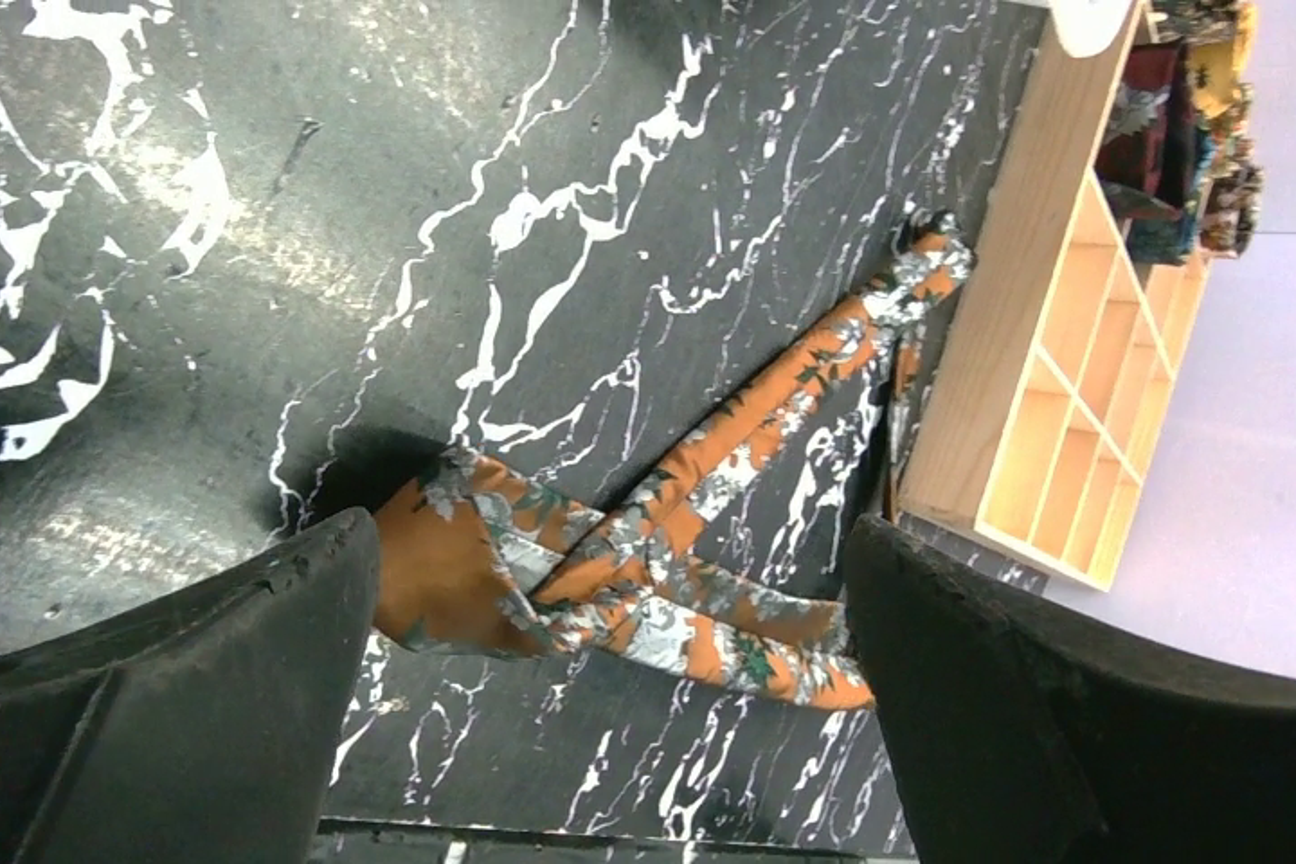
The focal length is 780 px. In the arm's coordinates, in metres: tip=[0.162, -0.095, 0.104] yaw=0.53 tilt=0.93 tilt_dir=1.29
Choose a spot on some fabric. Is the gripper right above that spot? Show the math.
Fabric: pixel (526, 575)
Going straight down, the gripper lands at: (370, 428)
Offset right in the image ≈ 0.028 m
Offset up in the image ≈ -0.042 m
Image right, in the arm's axes = (cos(yaw), sin(yaw)) = (cos(0.53), sin(0.53)) = (0.863, 0.506)
Image up, in the arm's axes = (-sin(yaw), cos(yaw)) = (-0.506, 0.863)
Move = offset right × image right + offset up × image up = 0.028 × (0.863, 0.506) + (-0.042) × (-0.506, 0.863) = (0.045, -0.022) m
Goal = tip + move = (0.162, -0.095) + (0.045, -0.022) = (0.207, -0.117) m
Distance to move = √(0.045² + (-0.022)²) = 0.050 m
Lined up (within 0.02 m)? 0.050 ≥ 0.02, so no
